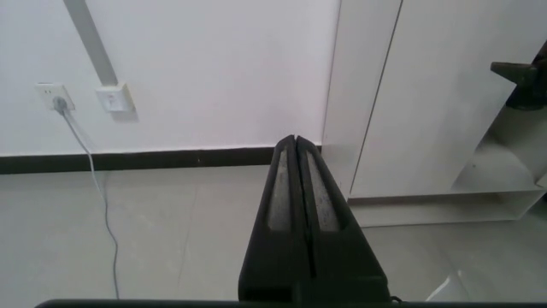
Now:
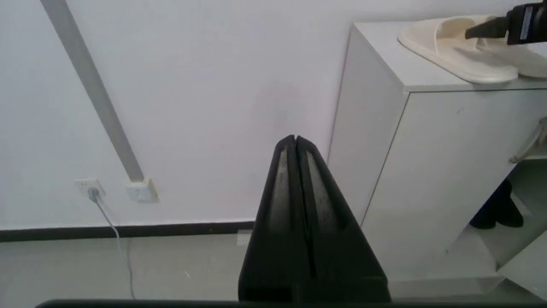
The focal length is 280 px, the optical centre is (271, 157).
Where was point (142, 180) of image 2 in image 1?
[115, 84]
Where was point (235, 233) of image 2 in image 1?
[227, 165]
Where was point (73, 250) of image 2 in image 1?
[41, 184]
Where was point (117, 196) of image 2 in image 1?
[89, 110]
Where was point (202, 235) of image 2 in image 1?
[189, 168]
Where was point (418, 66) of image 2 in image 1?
out of view
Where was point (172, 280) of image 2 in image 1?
[153, 211]
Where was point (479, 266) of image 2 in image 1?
[513, 180]
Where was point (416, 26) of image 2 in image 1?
out of view
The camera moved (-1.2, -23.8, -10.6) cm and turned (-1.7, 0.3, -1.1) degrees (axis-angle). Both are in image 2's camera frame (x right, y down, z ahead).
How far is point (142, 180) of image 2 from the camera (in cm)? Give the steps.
Same point in image 1: (115, 84)
Lens distortion: small
With the camera's turn undone = (115, 84) rotated by (1.7, -0.3, 1.1) degrees = (113, 72)
Shift in y = 72 - 180 = -108 px
Pixels from centre = 72 - 157 = -85 px
Depth = (focal length * move down - pixels from centre * move ahead) / shift = (280 * (-23.8) - (-85) * (-10.6)) / (-108) = (-6664 - 901) / (-108) = -7565 / (-108) = 70.0 cm
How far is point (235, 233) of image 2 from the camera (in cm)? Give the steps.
Same point in image 1: (227, 165)
Lens distortion: small
With the camera's turn undone = (227, 165) rotated by (1.7, -0.3, 1.1) degrees = (225, 156)
Shift in y = 156 - 233 = -77 px
Pixels from centre = 156 - 157 = -1 px
Depth = (focal length * move down - pixels from centre * move ahead) / shift = (280 * (-23.8) - (-1) * (-10.6)) / (-77) = (-6664 - 10.6) / (-77) = -6674.6 / (-77) = 86.7 cm
